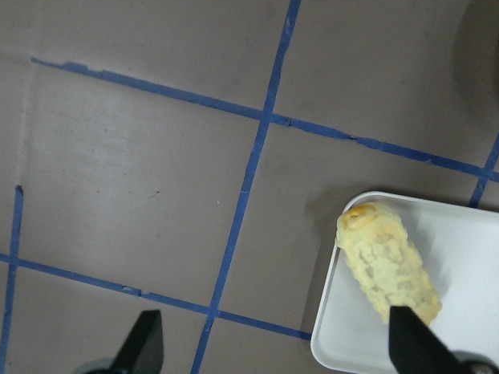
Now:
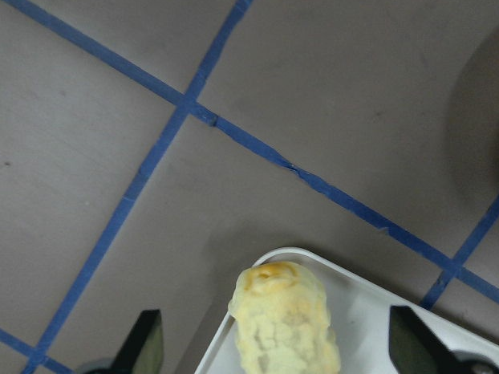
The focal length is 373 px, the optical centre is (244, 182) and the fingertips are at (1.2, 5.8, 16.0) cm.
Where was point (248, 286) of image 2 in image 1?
[345, 226]
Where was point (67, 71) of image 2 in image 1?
[180, 119]
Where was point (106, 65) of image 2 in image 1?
[205, 107]
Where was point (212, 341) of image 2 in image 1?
[329, 268]
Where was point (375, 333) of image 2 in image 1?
[440, 235]
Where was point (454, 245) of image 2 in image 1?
[483, 157]
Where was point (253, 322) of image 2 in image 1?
[355, 247]
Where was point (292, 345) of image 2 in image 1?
[386, 255]
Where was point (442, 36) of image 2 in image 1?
[435, 14]
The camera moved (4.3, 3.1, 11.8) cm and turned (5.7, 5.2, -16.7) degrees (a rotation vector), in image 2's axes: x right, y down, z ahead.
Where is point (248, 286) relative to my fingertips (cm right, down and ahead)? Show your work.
Same point in image 1: (345, 226)
Lens distortion: small
Without the rotation = (345, 226) rotated by (-5.7, -5.2, 16.7) degrees = (289, 285)
Shift in x = 289 − 248 = 41 px
Pixels from centre = 289 − 244 = 45 px
Depth = (focal length × move right − pixels from centre × move ahead) / shift = (373 × 4.3 − 45 × 11.8) / 41 = (1603.9 − 531) / 41 = 1072.9 / 41 = 26.2 cm
Right of the camera = (x − centre x) × depth / focal length = (248 − 244) × 26.2 / 373 = 0.3 cm
Down from the camera = (y − centre y) × depth / focal length = (286 − 182) × 26.2 / 373 = 7.3 cm
From the fingertips = (right, down, depth) − fingertips = (0.3, 7.3, 26.2) − (1.2, 5.8, 16.0) = (-0.9, 1.5, 10.2) cm
Between the fingers? no
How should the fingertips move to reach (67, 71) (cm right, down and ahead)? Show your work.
Same point in image 1: (180, 119)
Lens distortion: small
Without the rotation = (180, 119) rotated by (-5.7, -5.2, 16.7) degrees = (162, 135)
Shift in x = 162 − 67 = 95 px
Pixels from centre = 162 − 244 = -82 px
Depth = (focal length × move right − pixels from centre × move ahead) / shift = (373 × 4.3 − (-82) × 11.8) / 95 = (1603.9 − (-967.6)) / 95 = 2571.5 / 95 = 27.1 cm
Right of the camera = (x − centre x) × depth / focal length = (67 − 244) × 27.1 / 373 = -12.9 cm
Down from the camera = (y − centre y) × depth / focal length = (71 − 182) × 27.1 / 373 = -8.1 cm
From the fingertips = (right, down, depth) − fingertips = (-12.9, -8.1, 27.1) − (1.2, 5.8, 16.0) = (-14.1, -13.9, 11.1) cm
Between the fingers? no
